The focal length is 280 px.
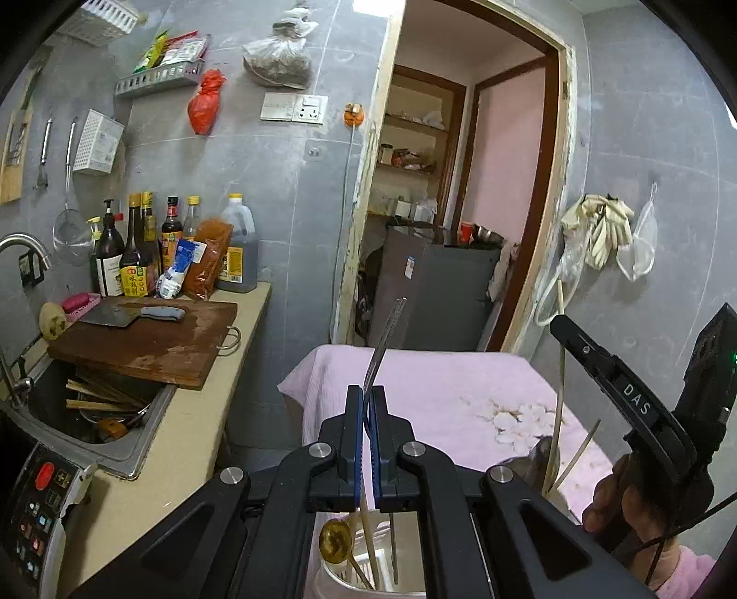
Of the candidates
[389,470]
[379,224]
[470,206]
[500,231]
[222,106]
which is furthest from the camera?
[379,224]

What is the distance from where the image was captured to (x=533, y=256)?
0.94 metres

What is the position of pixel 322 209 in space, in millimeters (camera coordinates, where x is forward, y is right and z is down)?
(725, -114, -304)

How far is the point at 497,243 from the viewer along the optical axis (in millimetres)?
1325

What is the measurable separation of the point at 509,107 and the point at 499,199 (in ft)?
2.06

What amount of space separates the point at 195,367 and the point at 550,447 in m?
0.44

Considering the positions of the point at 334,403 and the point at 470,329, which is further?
the point at 470,329

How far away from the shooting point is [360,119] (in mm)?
614

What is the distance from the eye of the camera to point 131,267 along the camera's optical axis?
0.49 meters

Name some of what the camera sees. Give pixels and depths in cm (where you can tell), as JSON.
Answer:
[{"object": "thin metal utensil", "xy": [382, 350]}, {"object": "white holder", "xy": [364, 580]}, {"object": "gold spoon", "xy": [334, 544], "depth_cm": 12.3}, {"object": "sink", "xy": [57, 388]}, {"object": "pink-clothed table", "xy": [437, 382], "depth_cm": 49.2}]

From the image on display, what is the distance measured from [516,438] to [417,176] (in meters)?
2.08

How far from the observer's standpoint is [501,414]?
439 mm

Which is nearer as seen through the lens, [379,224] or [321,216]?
[321,216]

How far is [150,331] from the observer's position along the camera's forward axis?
1.334 ft

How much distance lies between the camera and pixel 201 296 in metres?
0.60

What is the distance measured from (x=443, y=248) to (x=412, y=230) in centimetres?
39.2

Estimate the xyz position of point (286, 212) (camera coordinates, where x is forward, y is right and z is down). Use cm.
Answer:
(70.8, -21.0, -29.4)

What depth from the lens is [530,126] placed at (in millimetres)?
1038
